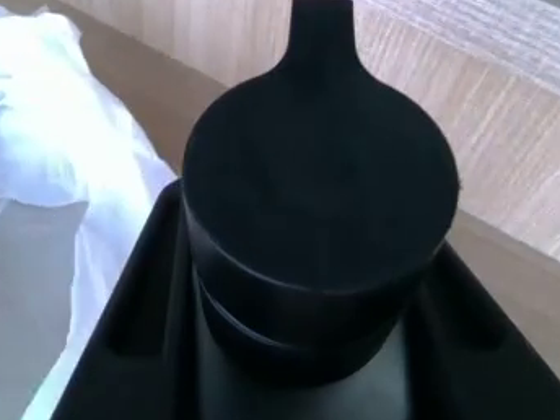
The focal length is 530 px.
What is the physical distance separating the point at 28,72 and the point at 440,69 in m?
0.27

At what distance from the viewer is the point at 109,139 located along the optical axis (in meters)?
0.32

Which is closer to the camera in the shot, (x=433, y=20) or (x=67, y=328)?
(x=433, y=20)

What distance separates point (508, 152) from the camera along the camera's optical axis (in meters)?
0.40

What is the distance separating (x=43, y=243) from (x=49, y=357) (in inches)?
3.53

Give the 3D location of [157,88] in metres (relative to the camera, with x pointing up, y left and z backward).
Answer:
(0.113, 0.115, -0.486)

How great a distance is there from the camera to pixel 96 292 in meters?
0.29

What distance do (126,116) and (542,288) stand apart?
0.34m

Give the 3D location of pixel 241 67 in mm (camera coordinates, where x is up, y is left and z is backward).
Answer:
(127, 35, -473)

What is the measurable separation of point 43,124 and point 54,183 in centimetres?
4.5

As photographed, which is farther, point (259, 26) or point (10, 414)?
point (259, 26)

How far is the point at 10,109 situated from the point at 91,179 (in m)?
0.12

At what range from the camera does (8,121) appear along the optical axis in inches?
15.57

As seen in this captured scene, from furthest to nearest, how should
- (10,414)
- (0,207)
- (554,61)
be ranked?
1. (0,207)
2. (10,414)
3. (554,61)

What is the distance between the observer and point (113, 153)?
0.32 meters

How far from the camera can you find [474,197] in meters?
0.45

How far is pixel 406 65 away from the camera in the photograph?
389mm

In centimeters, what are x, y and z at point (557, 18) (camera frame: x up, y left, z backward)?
(5.3, -7.7, -15.5)

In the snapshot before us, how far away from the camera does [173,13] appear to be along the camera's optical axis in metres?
0.47

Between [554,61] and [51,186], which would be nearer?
[554,61]

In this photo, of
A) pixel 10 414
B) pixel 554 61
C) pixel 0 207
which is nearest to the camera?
pixel 554 61

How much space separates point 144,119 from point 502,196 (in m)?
0.30

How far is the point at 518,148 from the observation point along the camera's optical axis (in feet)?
1.30
